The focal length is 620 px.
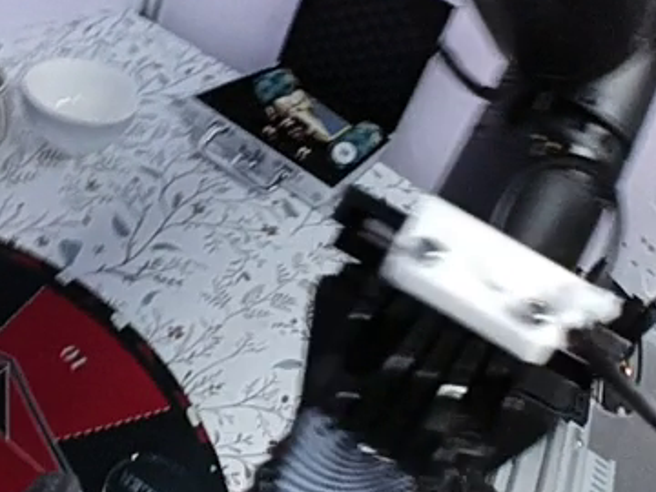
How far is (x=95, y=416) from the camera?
0.387 meters

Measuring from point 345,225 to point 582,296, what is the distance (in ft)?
0.267

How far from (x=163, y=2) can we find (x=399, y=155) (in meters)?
0.463

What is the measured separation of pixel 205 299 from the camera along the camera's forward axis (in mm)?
515

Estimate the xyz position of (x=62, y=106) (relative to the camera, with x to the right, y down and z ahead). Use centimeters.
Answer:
(-27.0, -14.1, 58.2)

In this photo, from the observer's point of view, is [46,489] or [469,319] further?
[469,319]

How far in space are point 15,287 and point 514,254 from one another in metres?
0.405

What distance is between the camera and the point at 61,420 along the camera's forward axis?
37.2 centimetres

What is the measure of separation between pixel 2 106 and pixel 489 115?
451 mm

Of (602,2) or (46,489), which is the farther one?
(602,2)

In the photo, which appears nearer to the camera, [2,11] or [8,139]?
[8,139]

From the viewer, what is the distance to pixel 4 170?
20.46 inches

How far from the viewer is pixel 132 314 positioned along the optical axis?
468mm

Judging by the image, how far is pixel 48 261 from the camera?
0.469 meters

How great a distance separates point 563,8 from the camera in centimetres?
13.3

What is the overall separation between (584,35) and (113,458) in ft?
1.183

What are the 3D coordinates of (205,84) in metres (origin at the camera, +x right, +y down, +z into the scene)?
(-0.163, -0.215, 0.798)

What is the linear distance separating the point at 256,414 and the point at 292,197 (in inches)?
11.55

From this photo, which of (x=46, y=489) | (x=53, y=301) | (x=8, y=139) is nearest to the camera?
(x=46, y=489)

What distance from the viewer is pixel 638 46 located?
0.496 feet

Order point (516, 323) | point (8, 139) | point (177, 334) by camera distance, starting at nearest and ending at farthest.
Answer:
1. point (516, 323)
2. point (177, 334)
3. point (8, 139)

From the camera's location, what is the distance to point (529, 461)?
526 millimetres

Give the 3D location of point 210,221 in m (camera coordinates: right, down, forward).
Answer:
(-0.113, -0.023, 0.593)
